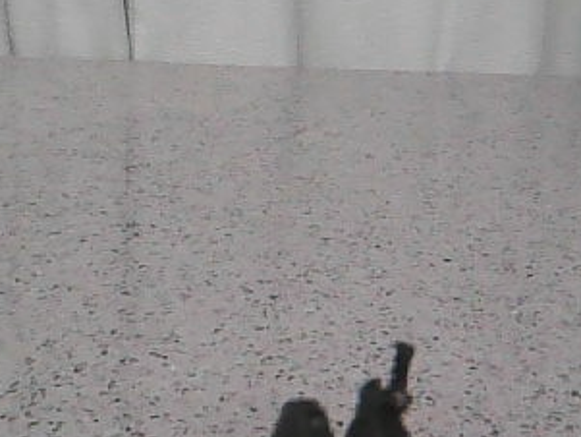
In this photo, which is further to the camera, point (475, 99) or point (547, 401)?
point (475, 99)

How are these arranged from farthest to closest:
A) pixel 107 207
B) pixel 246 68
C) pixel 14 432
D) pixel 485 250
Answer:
pixel 246 68
pixel 107 207
pixel 485 250
pixel 14 432

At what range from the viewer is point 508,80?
1.952 feet

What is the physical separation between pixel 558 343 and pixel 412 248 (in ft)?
0.26

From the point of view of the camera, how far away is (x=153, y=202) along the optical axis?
0.41m

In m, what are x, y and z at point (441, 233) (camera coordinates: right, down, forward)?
(0.062, 0.006, 0.387)

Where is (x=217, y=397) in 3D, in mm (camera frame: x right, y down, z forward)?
(-21, 52, 280)

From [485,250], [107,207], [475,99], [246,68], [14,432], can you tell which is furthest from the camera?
[246,68]

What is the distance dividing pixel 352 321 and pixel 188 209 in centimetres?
11.0

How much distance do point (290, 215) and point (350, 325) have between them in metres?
0.09

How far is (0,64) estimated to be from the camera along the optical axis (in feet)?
1.93

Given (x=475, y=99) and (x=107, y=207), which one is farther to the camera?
(x=475, y=99)

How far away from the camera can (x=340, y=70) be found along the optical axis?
23.79 inches

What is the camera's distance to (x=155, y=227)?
1.264 ft

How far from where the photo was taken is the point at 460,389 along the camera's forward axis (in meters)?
0.29

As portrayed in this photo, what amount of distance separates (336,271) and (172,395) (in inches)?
3.70

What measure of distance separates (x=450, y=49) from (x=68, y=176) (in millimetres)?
279

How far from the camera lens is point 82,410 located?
27.3cm

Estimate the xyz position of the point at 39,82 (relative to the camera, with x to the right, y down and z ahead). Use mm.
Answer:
(-144, -79, 557)

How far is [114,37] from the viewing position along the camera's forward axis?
1.964 feet

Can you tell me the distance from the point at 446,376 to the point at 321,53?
1.239ft

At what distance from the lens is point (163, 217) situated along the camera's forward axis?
15.47 inches

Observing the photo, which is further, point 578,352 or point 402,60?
point 402,60
